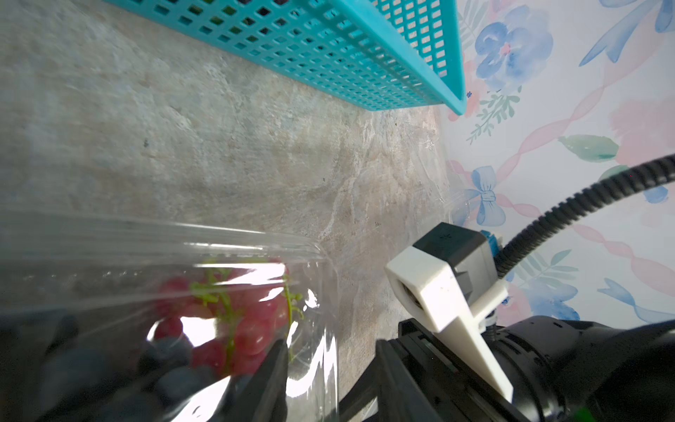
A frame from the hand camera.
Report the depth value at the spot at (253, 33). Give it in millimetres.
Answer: 133 millimetres.
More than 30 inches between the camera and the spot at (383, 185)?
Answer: Nope.
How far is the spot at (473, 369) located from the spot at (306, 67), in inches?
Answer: 8.1 inches.
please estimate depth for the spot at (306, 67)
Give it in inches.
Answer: 6.9 inches.
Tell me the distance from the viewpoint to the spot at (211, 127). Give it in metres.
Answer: 0.154 metres.
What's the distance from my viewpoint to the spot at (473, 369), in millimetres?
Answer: 118 millimetres.
